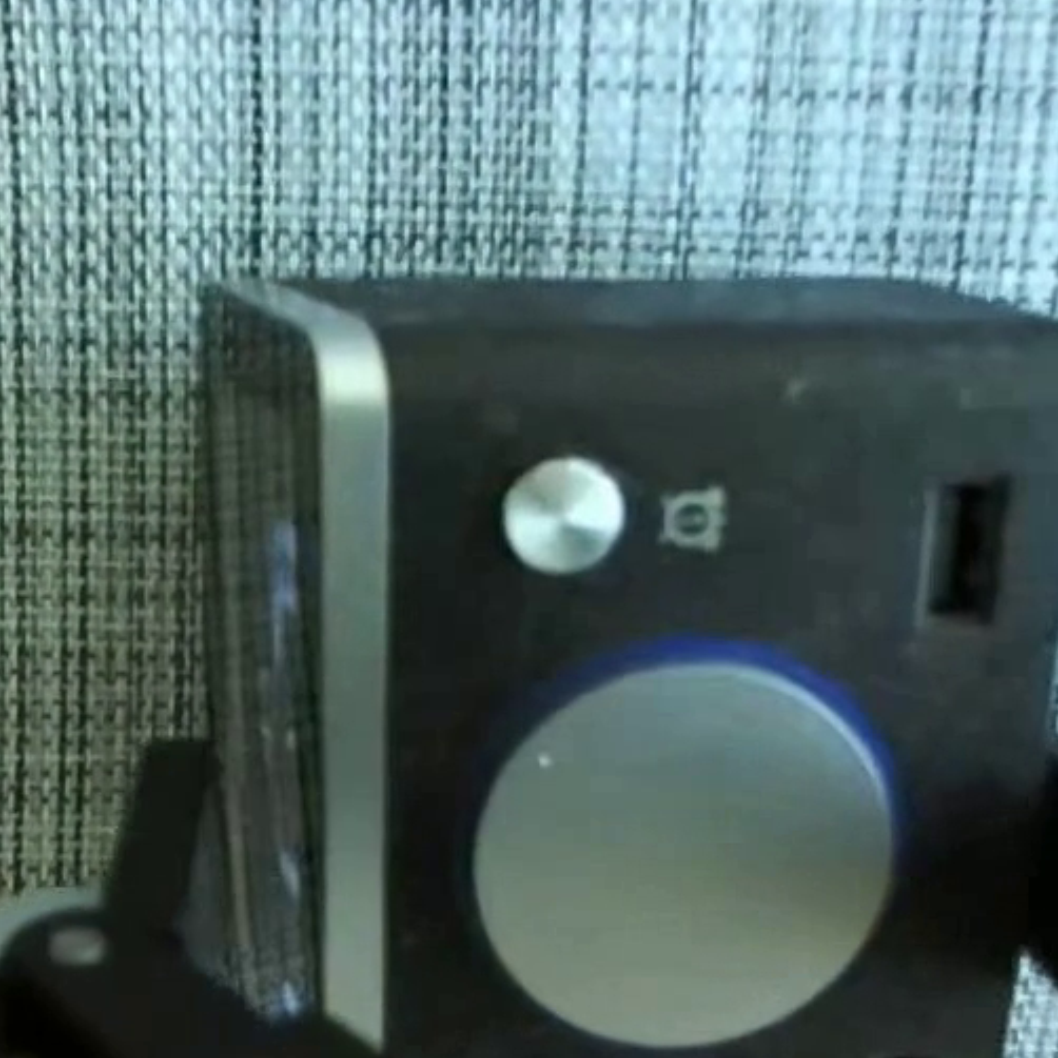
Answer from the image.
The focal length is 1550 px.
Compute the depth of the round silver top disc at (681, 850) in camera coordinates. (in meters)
~0.141 m

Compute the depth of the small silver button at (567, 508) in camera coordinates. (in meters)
~0.134 m

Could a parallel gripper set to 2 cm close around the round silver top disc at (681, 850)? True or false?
False

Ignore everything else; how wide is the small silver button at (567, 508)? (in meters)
~0.011 m

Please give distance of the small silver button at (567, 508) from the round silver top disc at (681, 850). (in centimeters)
~3.3 cm

